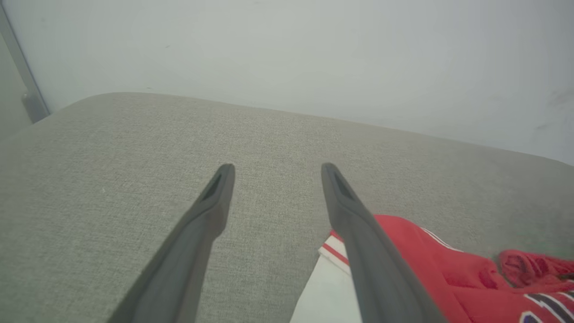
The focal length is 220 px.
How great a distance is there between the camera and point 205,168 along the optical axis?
0.814 ft

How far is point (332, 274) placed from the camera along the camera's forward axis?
0.573 feet

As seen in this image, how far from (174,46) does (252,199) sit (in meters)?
0.480

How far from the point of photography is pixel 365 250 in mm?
64

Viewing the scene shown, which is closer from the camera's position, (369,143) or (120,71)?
(369,143)

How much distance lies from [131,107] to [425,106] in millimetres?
668

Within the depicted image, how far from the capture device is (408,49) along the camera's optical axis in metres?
0.503

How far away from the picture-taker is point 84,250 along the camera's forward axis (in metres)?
0.160

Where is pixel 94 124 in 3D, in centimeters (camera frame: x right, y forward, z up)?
(-26.7, 29.6, 4.1)

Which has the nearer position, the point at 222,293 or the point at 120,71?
the point at 222,293

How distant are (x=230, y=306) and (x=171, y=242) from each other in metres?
0.115

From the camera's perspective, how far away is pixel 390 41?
0.494m

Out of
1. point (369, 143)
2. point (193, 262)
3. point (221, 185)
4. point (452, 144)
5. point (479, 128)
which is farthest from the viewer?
point (479, 128)

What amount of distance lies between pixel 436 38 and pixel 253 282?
1.994 feet

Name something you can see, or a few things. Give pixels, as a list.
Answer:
- garment (430, 264)

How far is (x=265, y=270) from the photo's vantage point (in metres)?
0.169

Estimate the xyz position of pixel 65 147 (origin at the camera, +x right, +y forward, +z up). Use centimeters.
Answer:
(-26.2, 24.9, 0.7)

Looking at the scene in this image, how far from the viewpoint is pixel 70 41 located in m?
0.510
